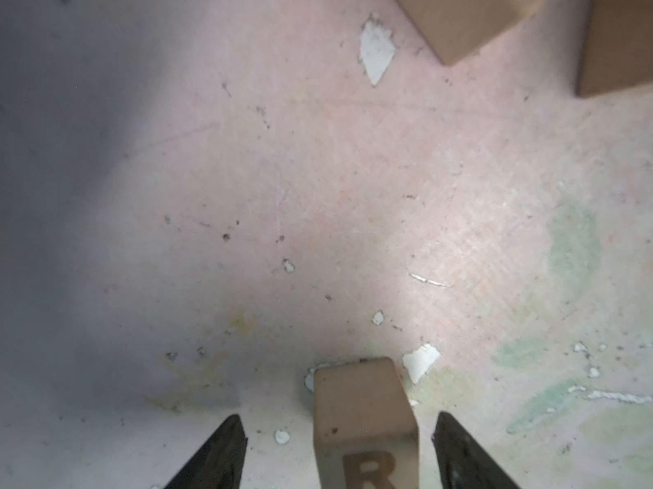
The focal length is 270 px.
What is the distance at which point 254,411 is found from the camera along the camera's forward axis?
0.328 feet

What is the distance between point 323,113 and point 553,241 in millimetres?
80

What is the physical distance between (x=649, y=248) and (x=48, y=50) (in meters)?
0.177

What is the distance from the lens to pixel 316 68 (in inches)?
2.76

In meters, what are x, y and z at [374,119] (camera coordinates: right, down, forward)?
(0.013, -0.030, 0.074)

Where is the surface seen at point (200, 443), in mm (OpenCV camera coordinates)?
(-48, 72, 104)

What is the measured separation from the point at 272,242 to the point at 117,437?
0.094m

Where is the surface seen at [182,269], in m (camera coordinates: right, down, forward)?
(-0.043, 0.007, 0.084)

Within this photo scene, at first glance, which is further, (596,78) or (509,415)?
(509,415)

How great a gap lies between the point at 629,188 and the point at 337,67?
0.307 ft

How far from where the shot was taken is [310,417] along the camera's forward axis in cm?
10.2

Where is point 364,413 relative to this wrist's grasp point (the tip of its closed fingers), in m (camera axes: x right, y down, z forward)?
(0.007, -0.010, -0.015)

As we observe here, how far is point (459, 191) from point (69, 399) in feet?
0.473

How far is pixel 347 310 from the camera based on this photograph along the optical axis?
0.089m

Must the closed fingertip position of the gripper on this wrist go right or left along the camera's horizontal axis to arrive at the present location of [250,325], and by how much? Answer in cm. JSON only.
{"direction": "left", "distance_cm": 2.9}

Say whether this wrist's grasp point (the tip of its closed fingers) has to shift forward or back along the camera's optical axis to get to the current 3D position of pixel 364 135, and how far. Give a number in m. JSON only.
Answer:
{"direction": "back", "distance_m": 0.017}

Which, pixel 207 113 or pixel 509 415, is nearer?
pixel 207 113

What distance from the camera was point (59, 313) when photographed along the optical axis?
8.7 centimetres

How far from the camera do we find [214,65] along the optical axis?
0.070 m

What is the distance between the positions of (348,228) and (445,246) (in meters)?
0.031

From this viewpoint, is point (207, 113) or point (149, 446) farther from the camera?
point (149, 446)

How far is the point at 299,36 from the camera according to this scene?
0.224 ft

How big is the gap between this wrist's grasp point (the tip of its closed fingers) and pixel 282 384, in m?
0.023

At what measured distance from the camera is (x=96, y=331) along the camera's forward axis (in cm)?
8.9

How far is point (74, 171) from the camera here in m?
0.076
